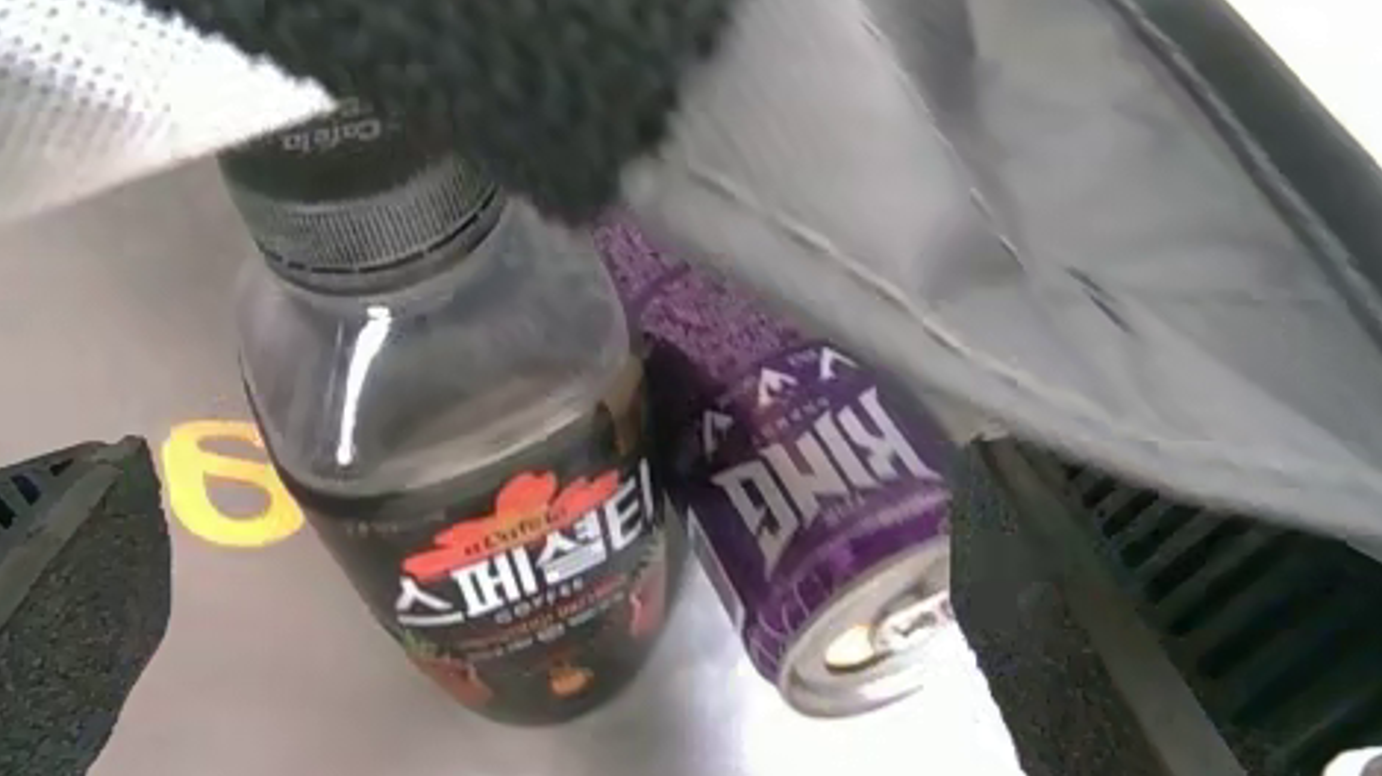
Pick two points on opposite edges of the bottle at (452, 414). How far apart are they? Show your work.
Physical size ~ 6.6 cm
Opposite edges: (279, 478), (635, 348)
Size in the image = sqrt((635 - 279)**2 + (478 - 348)**2) = 379 px
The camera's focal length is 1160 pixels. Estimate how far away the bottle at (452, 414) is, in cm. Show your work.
Depth = focal length * physical size / size in the image = 1160 * 6.6 / 379 = 20.2 cm
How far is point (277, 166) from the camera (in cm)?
16.9
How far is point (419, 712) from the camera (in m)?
0.277
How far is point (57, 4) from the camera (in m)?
0.087
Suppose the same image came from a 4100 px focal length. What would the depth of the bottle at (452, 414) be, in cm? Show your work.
Depth = focal length * physical size / size in the image = 4100 * 6.6 / 379 = 71.4 cm
